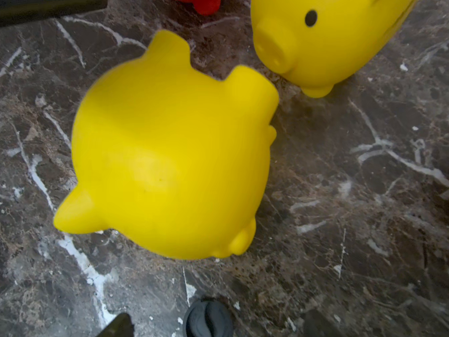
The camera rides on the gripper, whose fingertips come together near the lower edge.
The loose black plug has a depth from the camera of 16.3cm.
The left-right offset of the loose black plug with respect to the end effector is 0.8cm to the left.
